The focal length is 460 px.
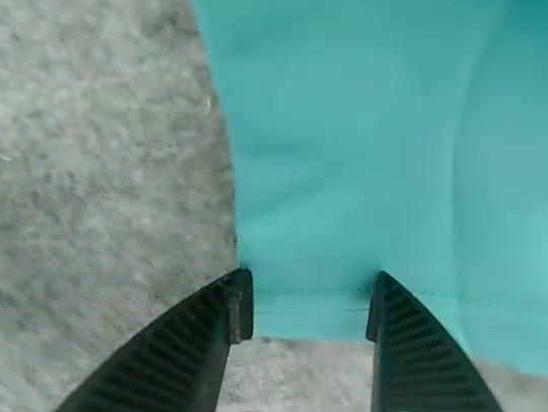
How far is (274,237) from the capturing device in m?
0.124

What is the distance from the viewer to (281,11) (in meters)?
0.097

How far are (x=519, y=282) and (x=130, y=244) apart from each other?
11.1 centimetres

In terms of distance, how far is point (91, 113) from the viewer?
0.115 meters

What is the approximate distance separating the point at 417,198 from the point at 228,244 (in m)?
0.053

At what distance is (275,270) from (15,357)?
0.097 metres

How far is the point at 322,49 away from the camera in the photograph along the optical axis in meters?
0.101

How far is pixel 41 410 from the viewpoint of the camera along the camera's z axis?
0.552ft

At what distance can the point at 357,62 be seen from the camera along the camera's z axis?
0.335 feet

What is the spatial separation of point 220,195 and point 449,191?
0.060 m

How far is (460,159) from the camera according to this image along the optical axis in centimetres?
11.2

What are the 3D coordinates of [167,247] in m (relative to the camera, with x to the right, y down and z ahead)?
(-0.031, 0.012, 0.133)

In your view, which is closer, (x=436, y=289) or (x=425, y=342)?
(x=425, y=342)

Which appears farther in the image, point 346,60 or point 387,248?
point 387,248

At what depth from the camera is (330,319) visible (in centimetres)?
13.8

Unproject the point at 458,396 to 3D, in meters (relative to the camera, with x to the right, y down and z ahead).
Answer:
(0.034, 0.035, 0.084)

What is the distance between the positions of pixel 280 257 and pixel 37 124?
0.233 feet

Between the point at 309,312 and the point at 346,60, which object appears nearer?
the point at 346,60

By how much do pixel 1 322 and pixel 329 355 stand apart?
0.106 metres

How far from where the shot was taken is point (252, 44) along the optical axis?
10.0 cm

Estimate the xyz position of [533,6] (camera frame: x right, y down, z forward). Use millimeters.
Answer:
(57, -44, 100)
